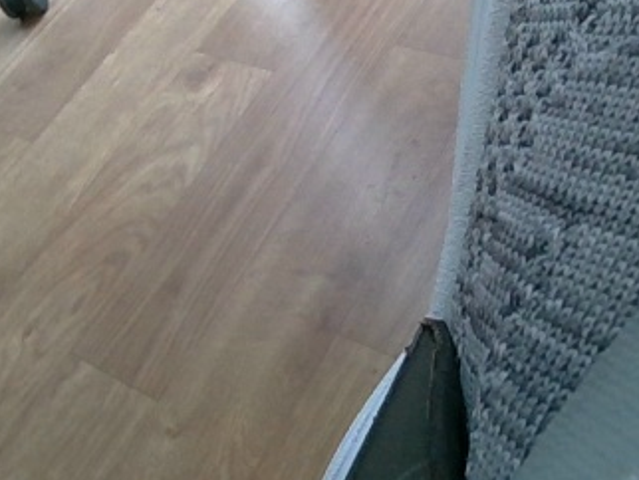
Determine whether the spot at x=151, y=413 is located at a distance greater than 42 cm from the camera.
Yes
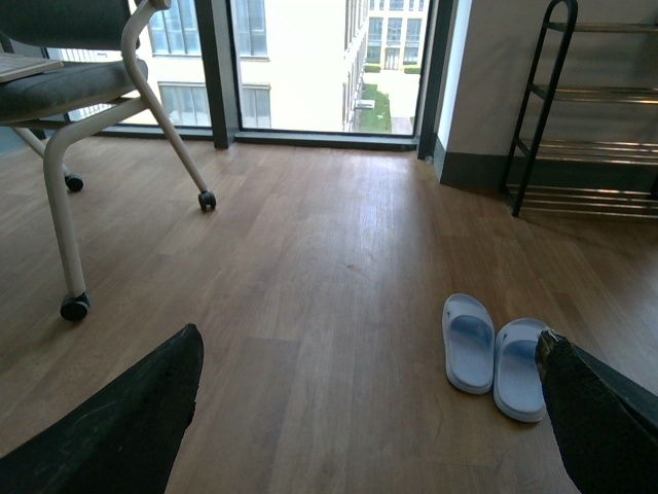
Determine whether the spot at x=316, y=279 is located at a distance greater than 200 cm from the camera.
No
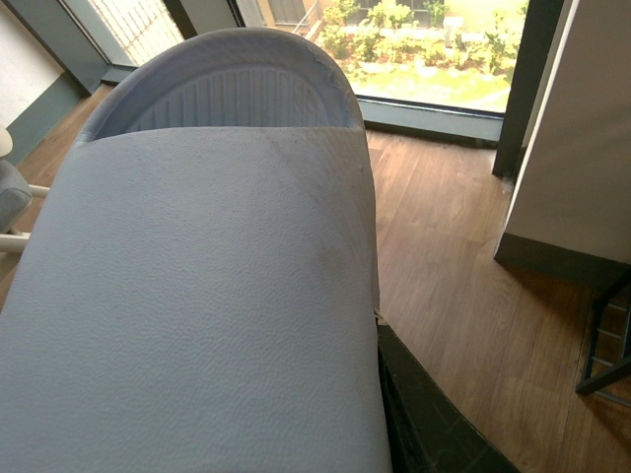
Determine whether the spot at x=394, y=211 is located at a distance greater than 50 cm from the camera.
Yes
